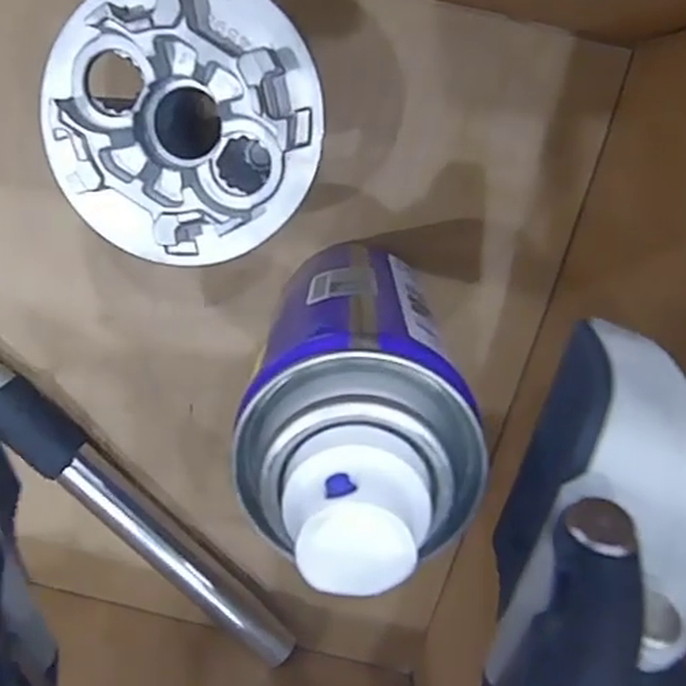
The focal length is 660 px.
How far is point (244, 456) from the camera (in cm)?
11.7
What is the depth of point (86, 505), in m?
0.216
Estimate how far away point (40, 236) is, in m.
0.204
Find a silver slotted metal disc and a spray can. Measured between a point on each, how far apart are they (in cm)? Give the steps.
Silver slotted metal disc: pixel (183, 106), depth ≈ 14.0 cm
Spray can: pixel (358, 425), depth ≈ 10.6 cm
Offset in the image plane ≈ 7.2 cm
Depth offset = 14.0 - 10.6 = 3.4 cm
Distance = sqrt(offset in the image plane^2 + depth offset^2) = sqrt(7.2^2 + 3.4^2) = 8.0 cm
